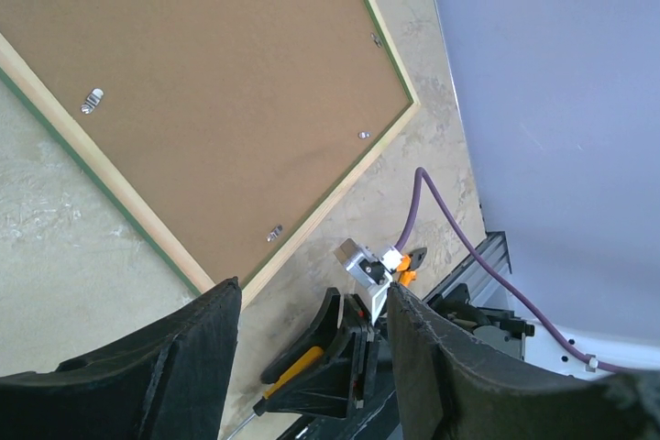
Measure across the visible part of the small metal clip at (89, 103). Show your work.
Real size ≈ 2.4 cm
Endpoints: (83, 113), (100, 89)
Size in pixels = √((100 − 83)² + (113 − 89)²) = 29 px
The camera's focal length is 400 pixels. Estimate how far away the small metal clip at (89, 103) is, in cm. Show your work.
Distance from the camera = focal length × real size / size in pixels = 400 × 2.4 / 29 = 33.1 cm
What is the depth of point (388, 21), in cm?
59.5
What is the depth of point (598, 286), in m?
0.752
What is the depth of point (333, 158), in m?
0.497
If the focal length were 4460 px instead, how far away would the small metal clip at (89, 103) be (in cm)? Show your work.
Distance from the camera = focal length × real size / size in pixels = 4460 × 2.4 / 29 = 369.1 cm
